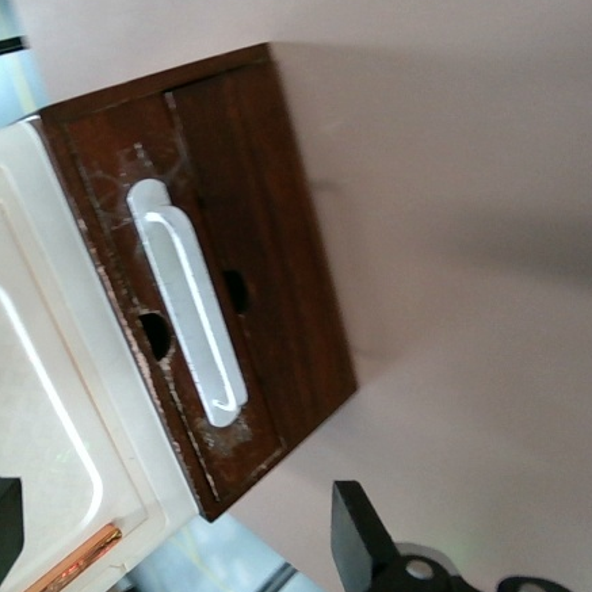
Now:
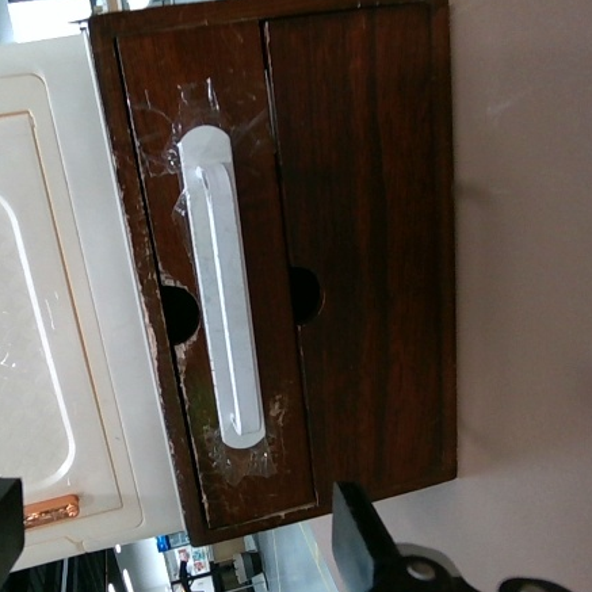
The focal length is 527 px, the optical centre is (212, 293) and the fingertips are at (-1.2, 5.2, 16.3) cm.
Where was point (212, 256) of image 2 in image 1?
[183, 278]
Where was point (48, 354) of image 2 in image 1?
[58, 406]
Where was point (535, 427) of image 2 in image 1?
[409, 325]
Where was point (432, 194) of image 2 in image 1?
[297, 193]
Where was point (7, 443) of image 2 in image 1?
[41, 504]
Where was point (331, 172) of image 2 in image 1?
[234, 194]
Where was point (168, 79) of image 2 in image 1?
[109, 148]
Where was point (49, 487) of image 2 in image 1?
[87, 526]
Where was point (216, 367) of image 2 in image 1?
[195, 367]
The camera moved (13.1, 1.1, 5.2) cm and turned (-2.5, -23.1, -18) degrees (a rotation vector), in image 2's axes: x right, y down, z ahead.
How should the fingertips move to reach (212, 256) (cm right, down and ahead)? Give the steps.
Match in image 1: (183, 278)
Lens distortion: small
Corrected for the turn = (183, 278) rotated by (2.5, 23.1, 18) degrees = (410, 280)
Shift in x = 410 - 212 = 198 px
Pixels from centre = 410 - 212 = 198 px
Depth = (focal length * move right - pixels from centre * move ahead) / shift = (527 * 13.1 - 198 * 5.2) / 198 = (6903.7 - 1029.6) / 198 = 5874.1 / 198 = 29.7 cm
Right of the camera = (x - centre x) * depth / focal length = (212 - 212) * 29.7 / 527 = 0.0 cm
Down from the camera = (y - centre y) * depth / focal length = (256 - 293) * 29.7 / 527 = -2.1 cm
Offset = (right, down, depth) - fingertips = (0.0, -2.1, 29.7) - (-1.2, 5.2, 16.3) = (1.2, -7.3, 13.4) cm
Between the fingers? no
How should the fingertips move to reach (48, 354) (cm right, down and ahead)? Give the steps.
Match in image 1: (58, 406)
Lens distortion: small
Corrected for the turn = (58, 406) rotated by (2.5, 23.1, 18) degrees = (250, 360)
Shift in x = 250 - 48 = 202 px
Pixels from centre = 250 - 212 = 38 px
Depth = (focal length * move right - pixels from centre * move ahead) / shift = (527 * 13.1 - 38 * 5.2) / 202 = (6903.7 - 197.6) / 202 = 6706.1 / 202 = 33.2 cm
Right of the camera = (x - centre x) * depth / focal length = (48 - 212) * 33.2 / 527 = -10.3 cm
Down from the camera = (y - centre y) * depth / focal length = (354 - 293) * 33.2 / 527 = 3.8 cm
Offset = (right, down, depth) - fingertips = (-10.3, 3.8, 33.2) - (-1.2, 5.2, 16.3) = (-9.1, -1.4, 16.9) cm
Between the fingers? no
